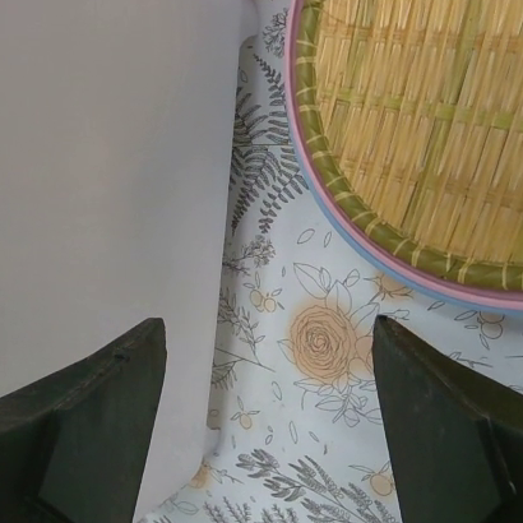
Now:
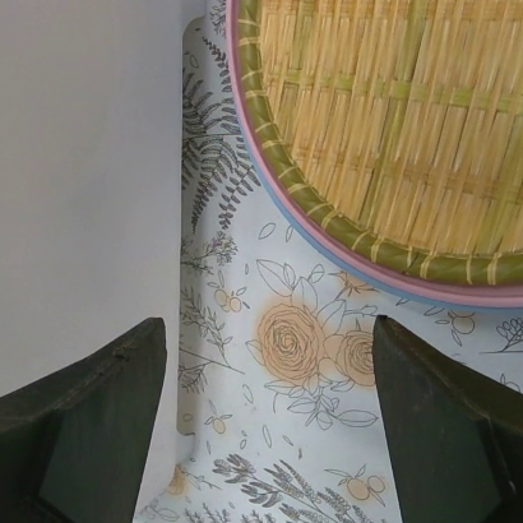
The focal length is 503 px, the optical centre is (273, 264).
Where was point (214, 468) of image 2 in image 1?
[238, 463]
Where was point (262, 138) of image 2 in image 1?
[312, 148]
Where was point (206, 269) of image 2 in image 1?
[242, 271]
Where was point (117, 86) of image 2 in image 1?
[183, 94]
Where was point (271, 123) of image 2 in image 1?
[321, 135]
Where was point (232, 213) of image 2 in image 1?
[273, 219]
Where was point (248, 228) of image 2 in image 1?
[287, 233]
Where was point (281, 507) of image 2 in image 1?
[303, 501]
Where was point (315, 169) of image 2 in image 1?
[361, 179]
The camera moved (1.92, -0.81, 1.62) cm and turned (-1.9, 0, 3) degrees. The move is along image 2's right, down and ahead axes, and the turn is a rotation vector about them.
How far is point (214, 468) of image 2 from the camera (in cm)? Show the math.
In image 1: (238, 463)
Lens distortion: small
Without the rotation = (238, 463) rotated by (1.9, 0, -3) degrees = (248, 445)
Shift in x = 248 - 214 = 34 px
Pixels from centre = 248 - 273 = -25 px
Depth = (focal length * move right - pixels from centre * move ahead) / shift = (503 * 1.92 - (-25) * 1.62) / 34 = (965.76 - (-40.5)) / 34 = 1006.26 / 34 = 29.6 cm
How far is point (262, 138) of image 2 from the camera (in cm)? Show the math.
In image 1: (312, 148)
Lens distortion: small
Without the rotation = (312, 148) rotated by (1.9, 0, -3) degrees = (306, 128)
Shift in x = 306 - 262 = 44 px
Pixels from centre = 306 - 273 = 33 px
Depth = (focal length * move right - pixels from centre * move ahead) / shift = (503 * 1.92 - 33 * 1.62) / 44 = (965.76 - 53.46) / 44 = 912.3 / 44 = 20.7 cm
